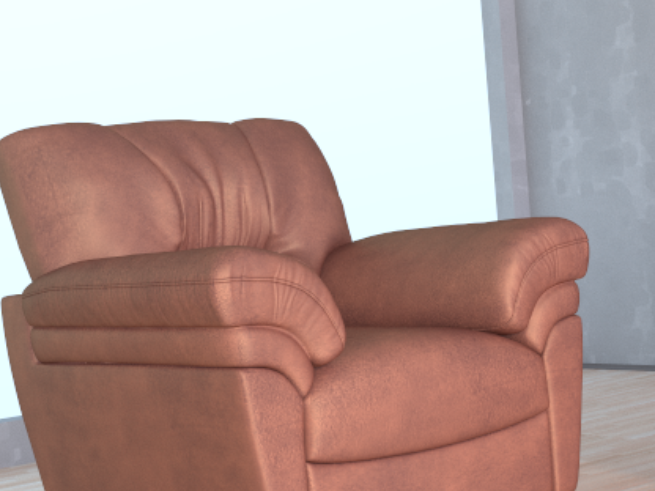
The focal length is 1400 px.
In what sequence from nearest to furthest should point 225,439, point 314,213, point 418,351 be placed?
point 225,439 → point 418,351 → point 314,213

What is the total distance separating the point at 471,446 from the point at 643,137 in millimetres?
2769

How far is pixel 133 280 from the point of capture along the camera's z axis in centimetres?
253

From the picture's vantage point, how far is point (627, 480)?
10.5 feet

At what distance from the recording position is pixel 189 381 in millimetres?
2482

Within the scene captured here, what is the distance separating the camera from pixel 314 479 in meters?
2.44

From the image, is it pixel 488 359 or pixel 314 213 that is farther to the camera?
pixel 314 213

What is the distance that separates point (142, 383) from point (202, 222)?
0.58 metres

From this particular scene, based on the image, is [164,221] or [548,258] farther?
[164,221]

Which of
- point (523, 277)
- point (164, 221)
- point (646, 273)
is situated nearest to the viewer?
point (523, 277)

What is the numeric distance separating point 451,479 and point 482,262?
459mm

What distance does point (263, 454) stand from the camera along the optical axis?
237 centimetres

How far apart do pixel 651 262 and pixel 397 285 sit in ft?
7.98

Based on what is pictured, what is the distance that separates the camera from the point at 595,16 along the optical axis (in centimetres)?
533

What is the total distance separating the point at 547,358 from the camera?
283 cm

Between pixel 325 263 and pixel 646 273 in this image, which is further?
pixel 646 273

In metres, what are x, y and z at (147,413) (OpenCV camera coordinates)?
(-0.34, 0.32, 2.62)

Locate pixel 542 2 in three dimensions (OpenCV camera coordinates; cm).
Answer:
(84, -95, 554)

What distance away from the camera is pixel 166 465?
2.61 meters

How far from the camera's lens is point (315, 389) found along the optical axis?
2.46m

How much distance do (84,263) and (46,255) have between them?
0.72 feet

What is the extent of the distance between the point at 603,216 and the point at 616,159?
224mm

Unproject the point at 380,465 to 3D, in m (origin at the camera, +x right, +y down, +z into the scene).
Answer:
(0.10, 0.40, 2.54)
